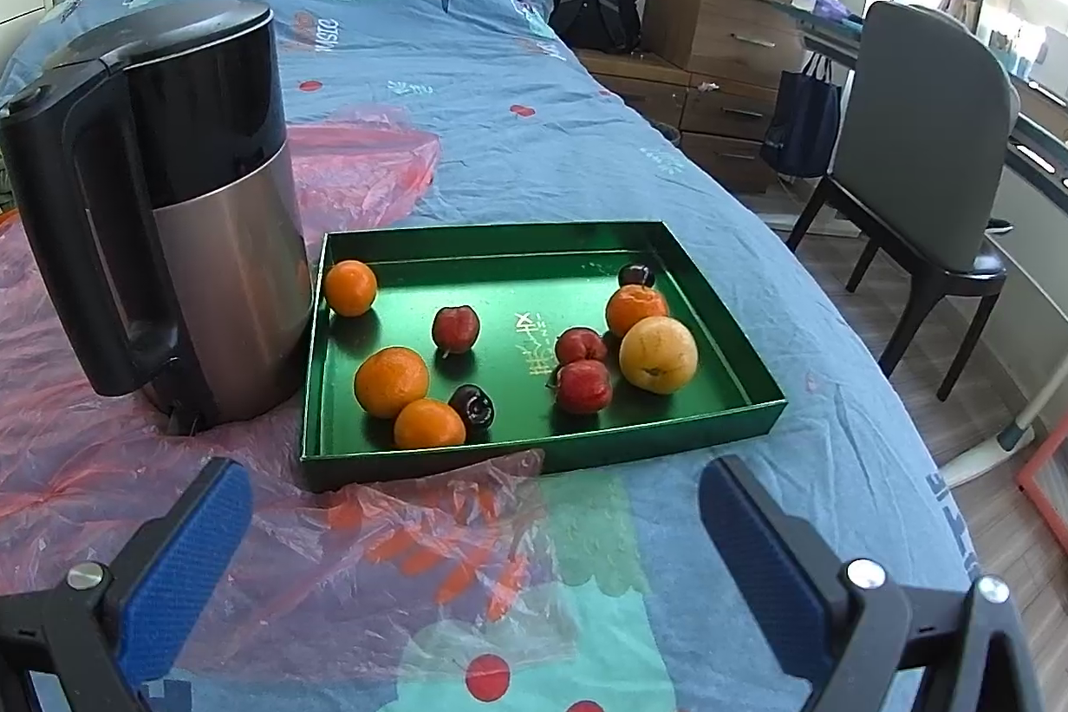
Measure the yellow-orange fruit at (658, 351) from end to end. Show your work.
Real size ≈ 5.1 cm
Edge pixels: (658, 316), (658, 395)
Size in the image = 395 - 316 = 79 px
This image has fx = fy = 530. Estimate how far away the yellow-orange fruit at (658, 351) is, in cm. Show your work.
Distance = focal length · real size / size in the image = 530 · 5.1 / 79 = 34.2 cm
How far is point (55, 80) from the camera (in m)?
0.142
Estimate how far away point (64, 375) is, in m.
0.310
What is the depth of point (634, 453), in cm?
29.7
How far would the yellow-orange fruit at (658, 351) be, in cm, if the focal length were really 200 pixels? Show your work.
Distance = focal length · real size / size in the image = 200 · 5.1 / 79 = 12.9 cm
